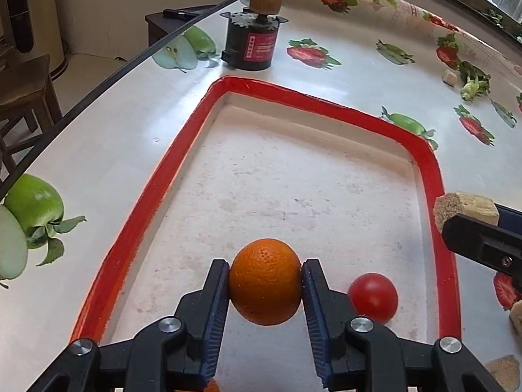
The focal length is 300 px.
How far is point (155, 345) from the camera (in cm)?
6.9
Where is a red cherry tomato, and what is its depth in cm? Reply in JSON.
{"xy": [372, 294], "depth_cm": 15.3}
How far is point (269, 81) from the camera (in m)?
0.32
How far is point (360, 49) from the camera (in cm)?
43.1
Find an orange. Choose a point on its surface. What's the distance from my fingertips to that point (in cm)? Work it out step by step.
Where the fingertips would meet: at (263, 269), depth ≈ 13.1 cm
Orange: at (264, 279), depth ≈ 10.9 cm
Ahead = object depth − fingertip depth = 10.9 − 13.1 = -2.2 cm
Right of the fingertips ≈ 0.0 cm
Down from the fingertips ≈ -0.2 cm
Total distance = √(ahead² + right² + down²) = √((-2.2)² + 0.0² + (-0.2)²) = 2.2 cm
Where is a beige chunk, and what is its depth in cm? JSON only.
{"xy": [474, 206], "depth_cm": 12.7}
